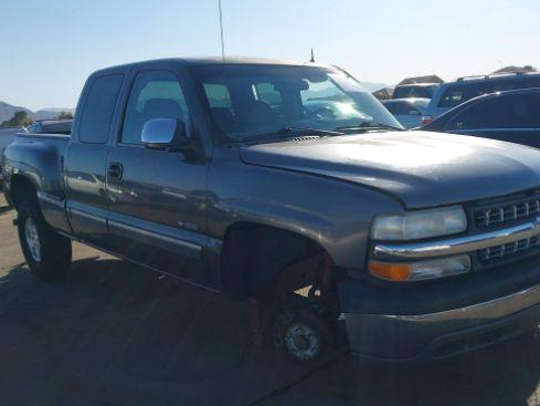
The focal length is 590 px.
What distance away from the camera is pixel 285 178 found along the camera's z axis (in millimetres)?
3047

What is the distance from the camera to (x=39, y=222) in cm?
582

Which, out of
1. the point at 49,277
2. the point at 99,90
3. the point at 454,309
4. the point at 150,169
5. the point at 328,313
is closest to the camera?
the point at 454,309

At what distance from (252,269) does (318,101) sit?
4.63 ft

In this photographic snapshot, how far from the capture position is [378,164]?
2.92 m

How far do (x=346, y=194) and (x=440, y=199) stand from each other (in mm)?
430

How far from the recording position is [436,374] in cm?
338

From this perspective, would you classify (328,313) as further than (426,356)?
Yes

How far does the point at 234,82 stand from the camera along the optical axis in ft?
12.8

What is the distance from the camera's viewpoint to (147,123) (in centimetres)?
362

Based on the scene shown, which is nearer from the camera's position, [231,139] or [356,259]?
[356,259]

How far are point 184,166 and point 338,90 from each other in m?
1.45

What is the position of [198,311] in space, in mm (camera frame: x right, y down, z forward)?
(-581, 877, 4749)

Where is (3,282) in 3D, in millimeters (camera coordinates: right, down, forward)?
(-2688, 806, 6010)

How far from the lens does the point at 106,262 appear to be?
259 inches

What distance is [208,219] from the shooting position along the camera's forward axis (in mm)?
3508

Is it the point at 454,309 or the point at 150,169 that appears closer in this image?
the point at 454,309

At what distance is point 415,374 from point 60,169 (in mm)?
3527

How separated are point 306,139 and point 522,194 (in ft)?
4.31

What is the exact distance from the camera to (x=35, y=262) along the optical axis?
19.7 ft

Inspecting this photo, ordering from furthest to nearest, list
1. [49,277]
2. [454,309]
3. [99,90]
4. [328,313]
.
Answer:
[49,277], [99,90], [328,313], [454,309]

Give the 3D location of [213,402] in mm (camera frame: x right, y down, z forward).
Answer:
(-320, 1131, 3315)

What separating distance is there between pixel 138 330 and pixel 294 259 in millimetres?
1764
